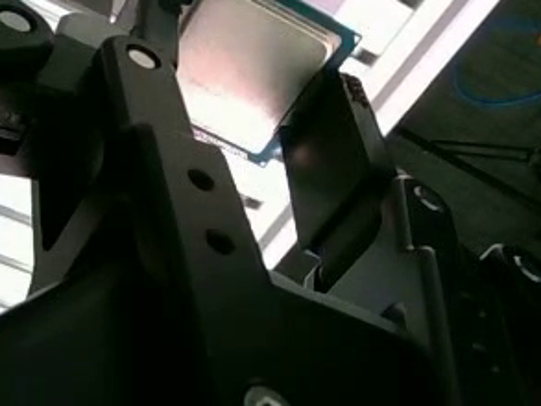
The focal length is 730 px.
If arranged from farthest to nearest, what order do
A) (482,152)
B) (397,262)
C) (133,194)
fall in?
(482,152), (397,262), (133,194)

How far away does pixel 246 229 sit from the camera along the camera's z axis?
0.088m

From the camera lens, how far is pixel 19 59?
0.099 metres

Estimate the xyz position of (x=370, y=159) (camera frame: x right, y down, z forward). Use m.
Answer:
(0.018, -0.008, 0.133)

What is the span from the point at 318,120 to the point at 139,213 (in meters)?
0.076

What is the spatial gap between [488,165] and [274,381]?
5.108 ft

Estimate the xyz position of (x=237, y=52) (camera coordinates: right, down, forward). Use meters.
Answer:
(-0.007, -0.032, 0.152)

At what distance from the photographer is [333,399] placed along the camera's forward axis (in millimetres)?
81

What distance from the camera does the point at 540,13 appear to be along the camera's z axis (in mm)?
1382

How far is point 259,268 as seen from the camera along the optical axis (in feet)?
0.276

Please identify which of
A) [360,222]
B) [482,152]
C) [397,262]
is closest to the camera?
[397,262]

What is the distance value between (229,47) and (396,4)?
0.260 m

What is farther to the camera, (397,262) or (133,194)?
(397,262)

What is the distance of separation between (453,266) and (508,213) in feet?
5.366

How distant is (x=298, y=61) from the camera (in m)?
0.156

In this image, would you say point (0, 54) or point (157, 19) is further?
point (157, 19)

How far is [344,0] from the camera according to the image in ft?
1.233

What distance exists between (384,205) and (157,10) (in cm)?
5.5

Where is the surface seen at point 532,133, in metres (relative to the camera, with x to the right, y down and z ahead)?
(0.537, -0.147, 1.562)

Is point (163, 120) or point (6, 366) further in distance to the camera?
point (163, 120)

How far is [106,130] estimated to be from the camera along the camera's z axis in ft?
0.322

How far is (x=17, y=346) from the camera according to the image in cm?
6.8

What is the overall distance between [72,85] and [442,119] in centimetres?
146.9
